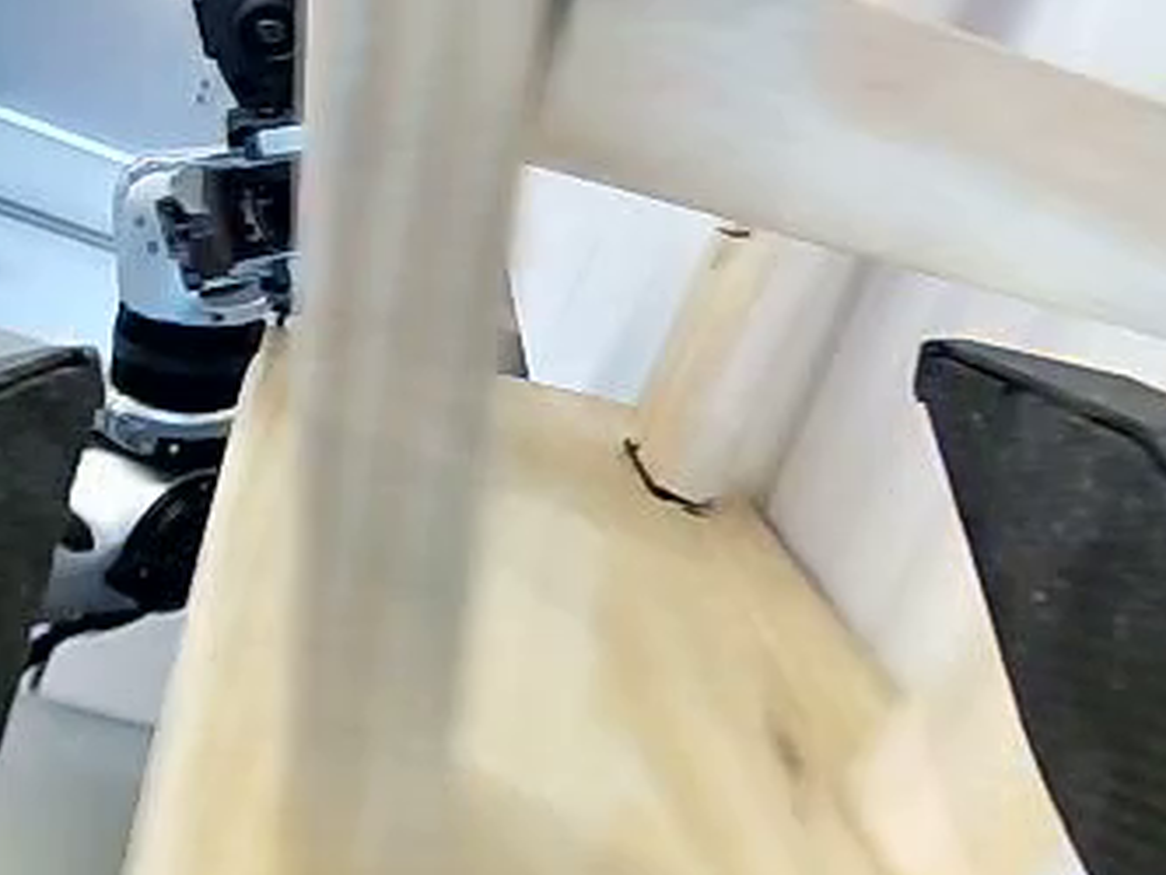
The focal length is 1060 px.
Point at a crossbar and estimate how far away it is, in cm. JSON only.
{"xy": [964, 162], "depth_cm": 12.8}
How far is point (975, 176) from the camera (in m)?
0.13
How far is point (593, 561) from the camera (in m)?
0.25
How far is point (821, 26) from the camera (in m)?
0.12
